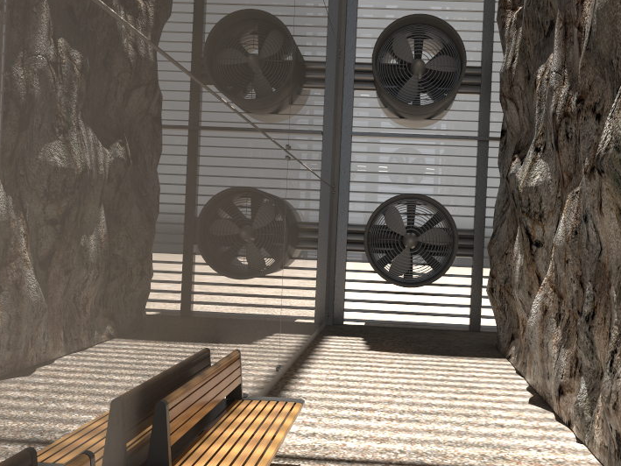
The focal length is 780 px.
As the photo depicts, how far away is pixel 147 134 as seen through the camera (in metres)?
3.82

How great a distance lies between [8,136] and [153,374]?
1.89m

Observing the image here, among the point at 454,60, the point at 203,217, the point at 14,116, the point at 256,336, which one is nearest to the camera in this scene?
the point at 14,116

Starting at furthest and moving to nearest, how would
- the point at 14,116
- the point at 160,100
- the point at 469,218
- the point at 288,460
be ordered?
the point at 469,218
the point at 288,460
the point at 160,100
the point at 14,116

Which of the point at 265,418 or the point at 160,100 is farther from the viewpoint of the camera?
the point at 265,418

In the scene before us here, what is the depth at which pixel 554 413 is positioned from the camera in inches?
294

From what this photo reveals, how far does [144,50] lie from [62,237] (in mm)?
1205

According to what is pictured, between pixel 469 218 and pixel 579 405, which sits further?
pixel 469 218

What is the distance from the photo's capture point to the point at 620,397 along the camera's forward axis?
17.0ft

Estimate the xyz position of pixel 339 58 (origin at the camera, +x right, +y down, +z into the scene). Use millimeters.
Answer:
(539, -3229, 14390)

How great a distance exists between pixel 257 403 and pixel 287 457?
0.54 metres

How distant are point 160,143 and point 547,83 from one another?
6067 mm

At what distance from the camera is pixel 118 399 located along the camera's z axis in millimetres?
3579

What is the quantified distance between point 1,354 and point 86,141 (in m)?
0.95

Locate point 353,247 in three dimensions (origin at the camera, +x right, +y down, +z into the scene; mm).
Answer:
(809, 272, 14561)

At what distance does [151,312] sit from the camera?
4005 mm

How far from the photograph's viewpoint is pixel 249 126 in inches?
247

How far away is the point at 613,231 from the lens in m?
5.87

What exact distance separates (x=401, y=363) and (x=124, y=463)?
6.93 meters

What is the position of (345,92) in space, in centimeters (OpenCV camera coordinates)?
(66, -264, 1460)

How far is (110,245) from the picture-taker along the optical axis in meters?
3.41

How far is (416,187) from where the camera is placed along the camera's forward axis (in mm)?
14566

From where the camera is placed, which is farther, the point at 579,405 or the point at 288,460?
the point at 579,405
